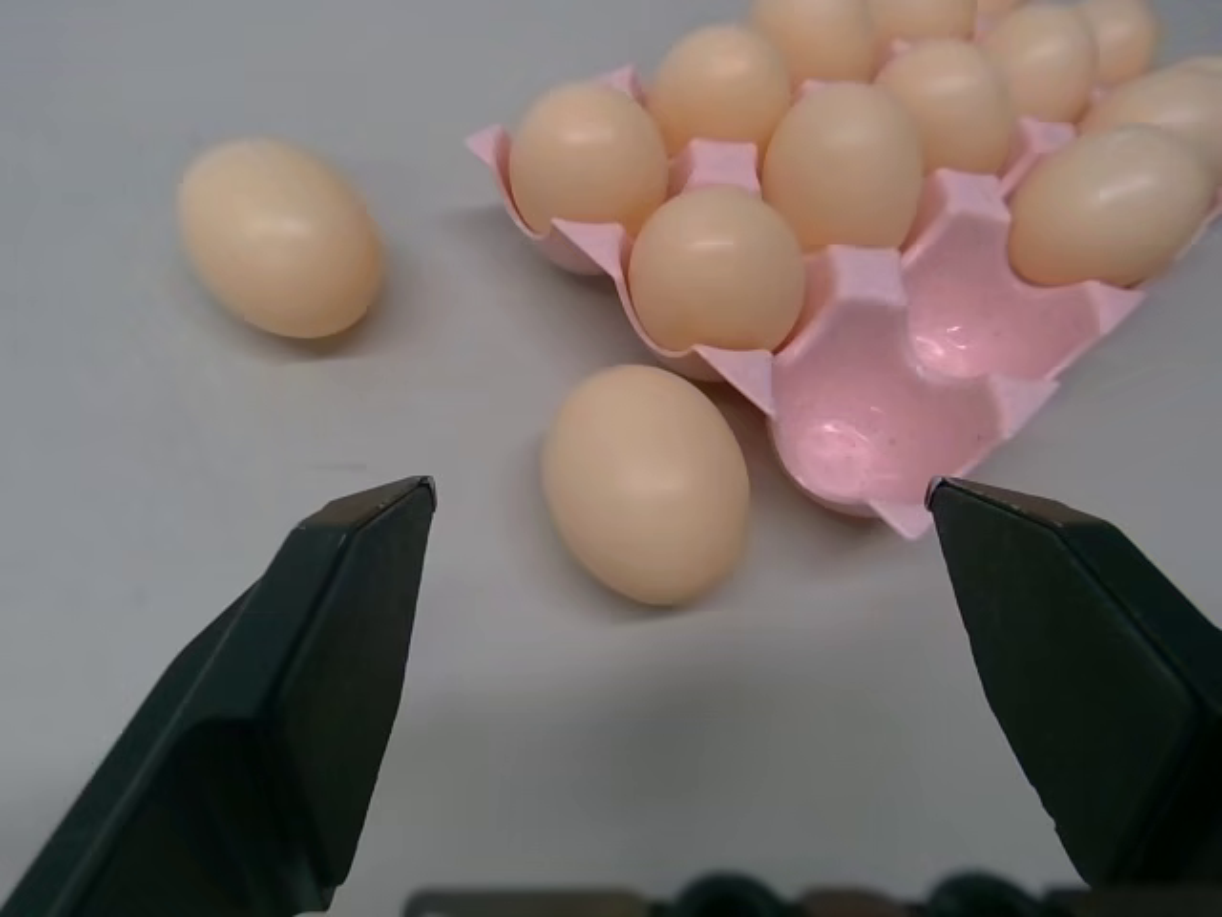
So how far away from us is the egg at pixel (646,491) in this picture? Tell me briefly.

About 13.0 cm.

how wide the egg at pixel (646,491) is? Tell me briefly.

roughly 3.7 cm

